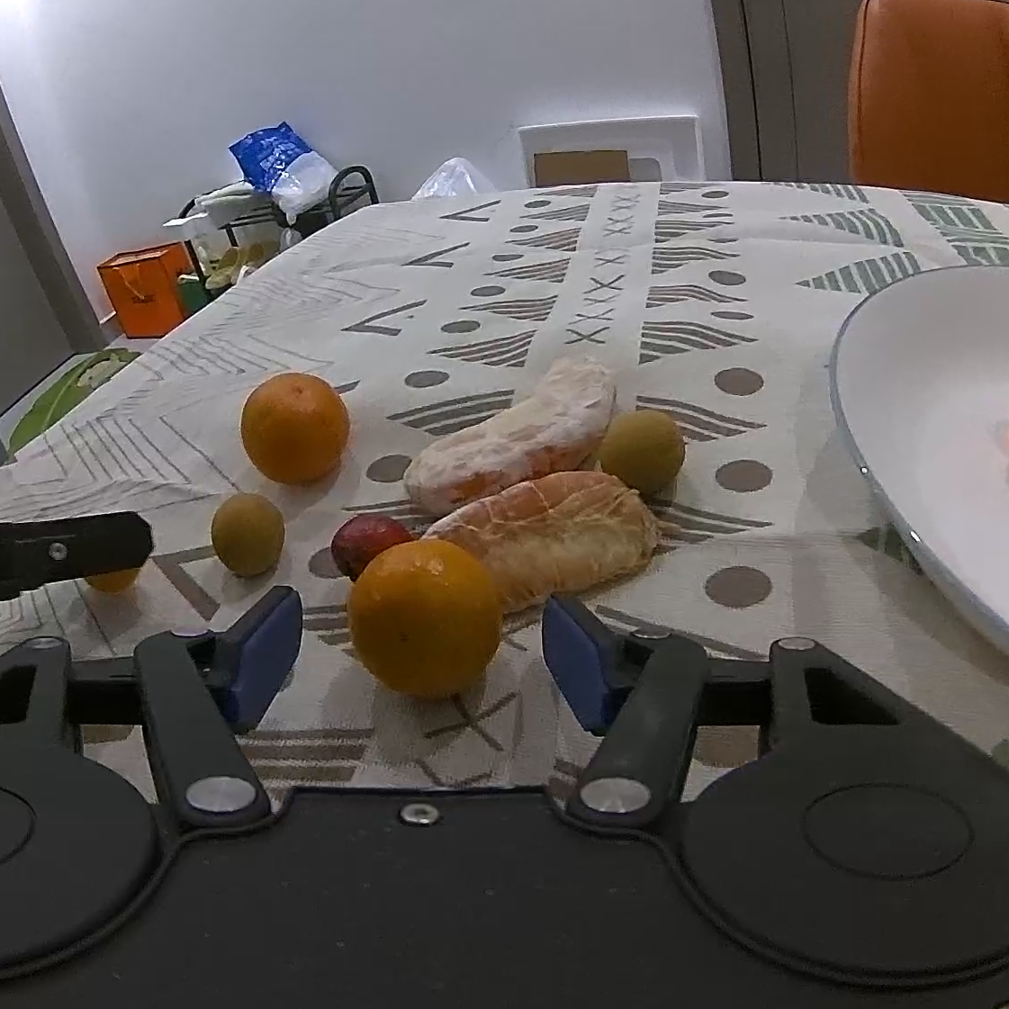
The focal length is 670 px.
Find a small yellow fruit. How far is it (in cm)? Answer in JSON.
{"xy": [247, 527], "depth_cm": 21.4}
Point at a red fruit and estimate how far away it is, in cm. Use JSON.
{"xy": [347, 543], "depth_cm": 19.4}
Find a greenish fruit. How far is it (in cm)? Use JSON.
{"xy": [643, 449], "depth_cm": 19.7}
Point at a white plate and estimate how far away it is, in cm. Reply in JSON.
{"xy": [938, 360], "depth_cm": 18.5}
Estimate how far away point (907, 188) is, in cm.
46.4
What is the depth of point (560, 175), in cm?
157.8
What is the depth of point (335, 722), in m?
0.165
